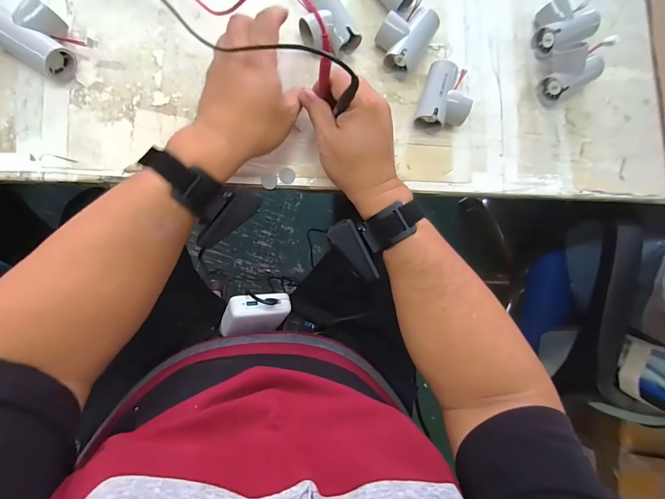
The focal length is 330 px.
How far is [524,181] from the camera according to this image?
1.352 ft

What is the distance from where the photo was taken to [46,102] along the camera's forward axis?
1.106 feet

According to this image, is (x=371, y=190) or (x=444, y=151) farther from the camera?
(x=444, y=151)

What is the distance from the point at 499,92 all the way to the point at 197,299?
59.8 centimetres

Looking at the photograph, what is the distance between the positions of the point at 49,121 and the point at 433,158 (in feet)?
1.378

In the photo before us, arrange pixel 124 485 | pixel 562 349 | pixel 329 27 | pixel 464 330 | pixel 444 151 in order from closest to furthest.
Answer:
pixel 124 485 → pixel 464 330 → pixel 329 27 → pixel 444 151 → pixel 562 349

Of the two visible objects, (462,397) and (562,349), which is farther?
(562,349)

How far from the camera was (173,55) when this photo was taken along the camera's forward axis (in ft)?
1.182

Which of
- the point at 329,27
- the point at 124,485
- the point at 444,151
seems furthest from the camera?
the point at 444,151

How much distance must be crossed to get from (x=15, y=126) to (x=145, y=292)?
0.234m

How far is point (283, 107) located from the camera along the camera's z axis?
303 mm

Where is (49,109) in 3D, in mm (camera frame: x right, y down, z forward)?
(-292, -145, 337)

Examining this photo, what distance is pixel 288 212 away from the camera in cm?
111.6

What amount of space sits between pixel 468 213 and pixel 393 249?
96.8cm

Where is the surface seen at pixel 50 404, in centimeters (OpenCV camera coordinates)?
(-18.7, 10.3, 21.7)

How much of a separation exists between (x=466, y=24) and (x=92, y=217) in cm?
47.0

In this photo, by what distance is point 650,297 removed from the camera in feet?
1.859

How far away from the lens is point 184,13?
365mm

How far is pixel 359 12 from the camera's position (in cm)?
39.6

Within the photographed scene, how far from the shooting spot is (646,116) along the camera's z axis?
44.4cm

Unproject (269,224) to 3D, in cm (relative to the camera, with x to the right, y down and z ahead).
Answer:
(-21.2, -8.4, 110.8)

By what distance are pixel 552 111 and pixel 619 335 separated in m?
0.356
